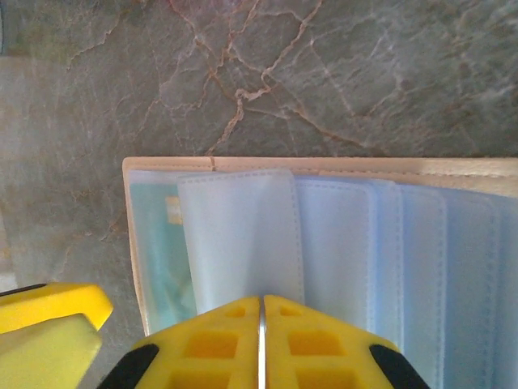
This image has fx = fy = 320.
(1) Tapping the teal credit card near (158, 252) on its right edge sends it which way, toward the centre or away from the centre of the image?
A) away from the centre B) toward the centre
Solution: A
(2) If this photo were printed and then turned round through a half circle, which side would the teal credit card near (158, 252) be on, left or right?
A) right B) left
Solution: A
